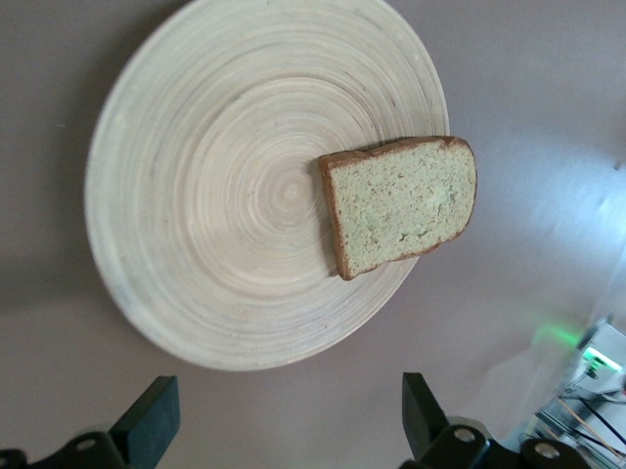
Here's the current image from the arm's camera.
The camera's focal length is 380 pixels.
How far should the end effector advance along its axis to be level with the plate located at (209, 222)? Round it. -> 12 cm along the approach axis.
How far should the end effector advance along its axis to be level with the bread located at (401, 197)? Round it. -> 18 cm along the approach axis.
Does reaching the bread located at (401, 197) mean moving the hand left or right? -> Right, I think.
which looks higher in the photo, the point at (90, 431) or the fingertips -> The fingertips are higher in the photo.
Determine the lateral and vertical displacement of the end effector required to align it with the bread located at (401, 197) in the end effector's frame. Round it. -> Go 9 cm to the right and 8 cm up.
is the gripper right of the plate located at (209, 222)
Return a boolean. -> true
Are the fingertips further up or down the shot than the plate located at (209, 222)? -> The fingertips are further down in the shot.
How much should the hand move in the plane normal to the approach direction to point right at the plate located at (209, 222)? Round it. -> The sideways and vertical offset from the gripper's axis to the plate located at (209, 222) is 7 cm to the left and 6 cm up.
